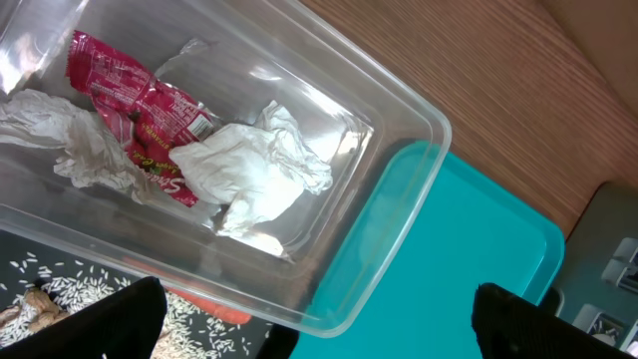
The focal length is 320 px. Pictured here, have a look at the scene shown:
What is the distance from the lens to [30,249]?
259mm

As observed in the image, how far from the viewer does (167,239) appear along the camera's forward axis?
28.7 centimetres

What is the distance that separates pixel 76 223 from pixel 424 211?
0.334 m

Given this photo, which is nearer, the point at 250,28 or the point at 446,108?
the point at 250,28

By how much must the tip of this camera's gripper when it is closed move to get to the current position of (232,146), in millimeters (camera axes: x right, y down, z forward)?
(-69, -61, 162)

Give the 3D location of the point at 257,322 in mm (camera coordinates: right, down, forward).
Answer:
(-64, 145, 329)

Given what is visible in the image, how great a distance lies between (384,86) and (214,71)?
15.8cm

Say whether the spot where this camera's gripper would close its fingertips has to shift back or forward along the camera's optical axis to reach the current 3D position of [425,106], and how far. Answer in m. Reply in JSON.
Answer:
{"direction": "forward", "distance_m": 0.132}

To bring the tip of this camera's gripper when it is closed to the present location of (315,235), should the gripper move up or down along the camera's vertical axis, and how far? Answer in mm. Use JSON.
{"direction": "down", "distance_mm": 23}

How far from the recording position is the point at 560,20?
0.376 metres

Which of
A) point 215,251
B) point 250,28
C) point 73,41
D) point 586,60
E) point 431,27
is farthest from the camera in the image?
point 586,60

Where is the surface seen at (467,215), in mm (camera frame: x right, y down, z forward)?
(176, 43, 387)

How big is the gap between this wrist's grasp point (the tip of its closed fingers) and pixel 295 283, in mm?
253

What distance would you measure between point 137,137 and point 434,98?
11.28 inches

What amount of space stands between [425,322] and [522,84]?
31.0 centimetres

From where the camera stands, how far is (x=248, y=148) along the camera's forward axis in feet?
0.857

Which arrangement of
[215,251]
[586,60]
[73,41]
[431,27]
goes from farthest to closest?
1. [586,60]
2. [431,27]
3. [215,251]
4. [73,41]

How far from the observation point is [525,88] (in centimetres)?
38.3

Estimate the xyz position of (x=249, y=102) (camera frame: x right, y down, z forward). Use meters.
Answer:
(-0.063, -0.070, 0.289)

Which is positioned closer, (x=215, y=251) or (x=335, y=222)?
(x=215, y=251)

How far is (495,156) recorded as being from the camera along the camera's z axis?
1.268 feet

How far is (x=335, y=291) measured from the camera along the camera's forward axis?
0.349 metres

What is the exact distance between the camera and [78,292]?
27.4 centimetres

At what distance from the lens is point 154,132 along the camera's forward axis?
0.813 feet

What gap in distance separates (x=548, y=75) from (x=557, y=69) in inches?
0.60

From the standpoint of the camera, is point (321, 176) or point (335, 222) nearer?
point (321, 176)

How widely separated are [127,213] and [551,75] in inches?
19.20
